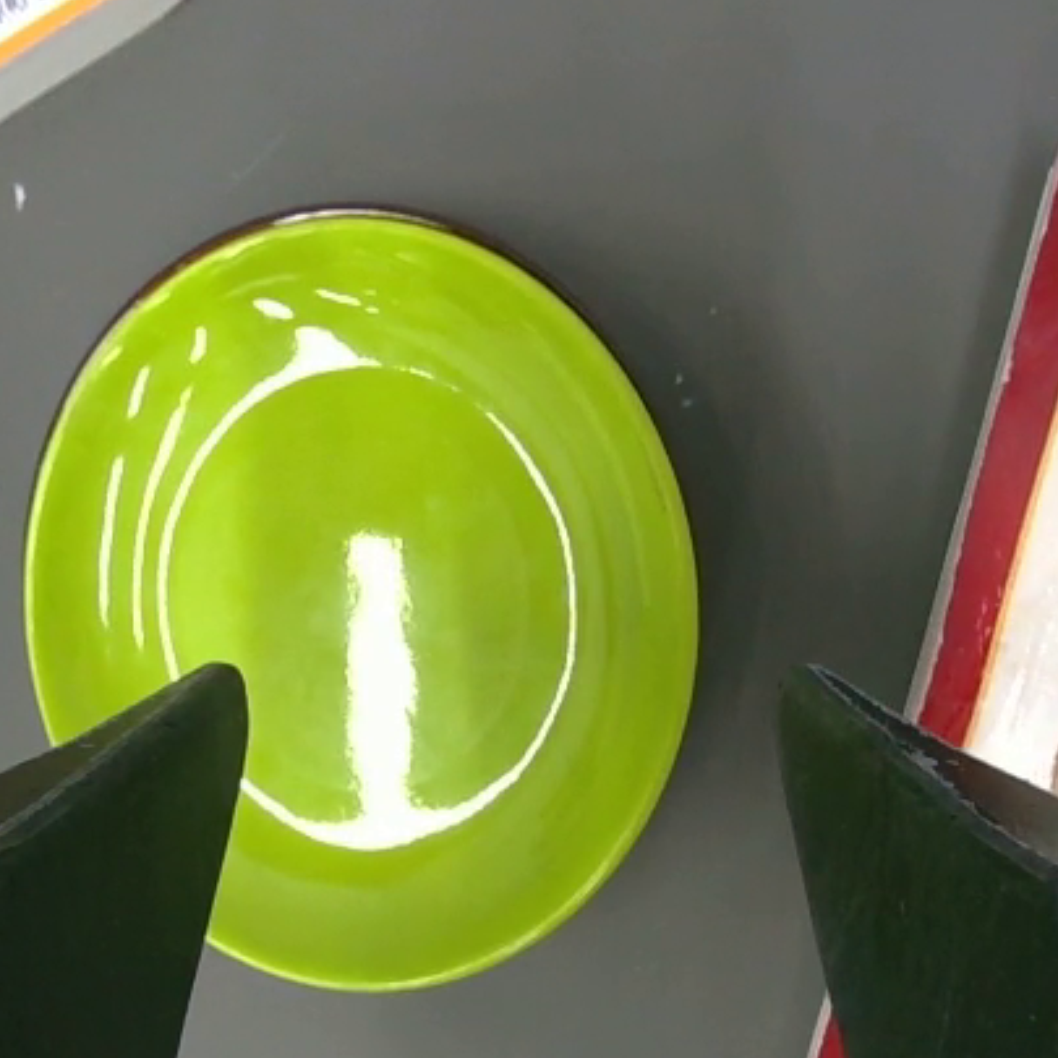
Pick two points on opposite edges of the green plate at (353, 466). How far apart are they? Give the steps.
Physical size ≈ 15.0 cm
Edges: (136, 298), (597, 885)
Size in the image = sqrt((597 - 136)^2 + (885 - 298)^2) = 746 px
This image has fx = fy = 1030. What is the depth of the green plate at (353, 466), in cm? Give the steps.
Distance = focal length * physical size / size in the image = 1030 * 15.0 / 746 = 20.7 cm
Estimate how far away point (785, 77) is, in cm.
20.0
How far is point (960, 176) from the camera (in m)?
0.19
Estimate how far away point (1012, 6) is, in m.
0.19
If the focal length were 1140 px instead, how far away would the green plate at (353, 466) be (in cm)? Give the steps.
Distance = focal length * physical size / size in the image = 1140 * 15.0 / 746 = 22.9 cm
